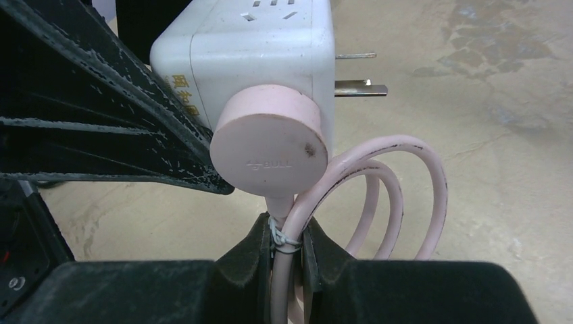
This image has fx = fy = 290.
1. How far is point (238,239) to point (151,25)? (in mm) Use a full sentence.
Taking depth into account, point (238,239) and point (151,25) are 184mm apart.
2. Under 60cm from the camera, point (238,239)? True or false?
true
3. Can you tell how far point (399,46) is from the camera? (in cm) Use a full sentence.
Measured from the camera, point (399,46) is 31.1cm away.
